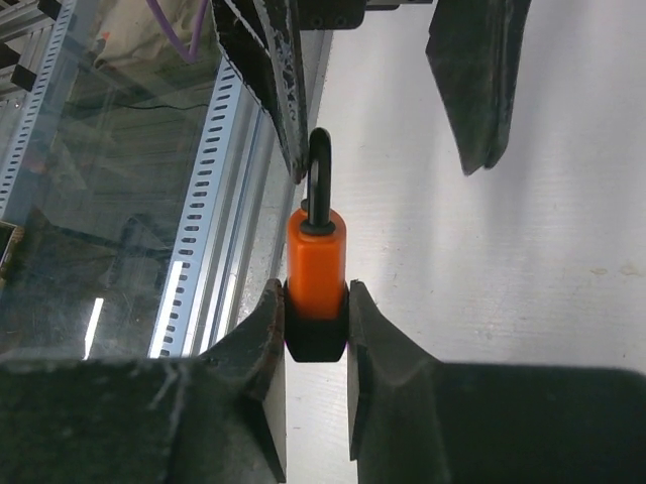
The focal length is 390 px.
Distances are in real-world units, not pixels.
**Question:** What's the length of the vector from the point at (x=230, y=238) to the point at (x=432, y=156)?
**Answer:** About 172 mm, straight-line.

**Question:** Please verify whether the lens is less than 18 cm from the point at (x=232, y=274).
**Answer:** no

